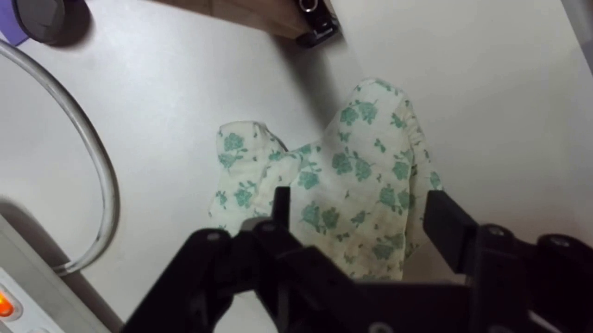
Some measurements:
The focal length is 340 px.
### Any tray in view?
No.

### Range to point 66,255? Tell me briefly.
Point 66,255 appears at a camera distance of 10.4 inches.

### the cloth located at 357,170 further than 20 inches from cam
No.

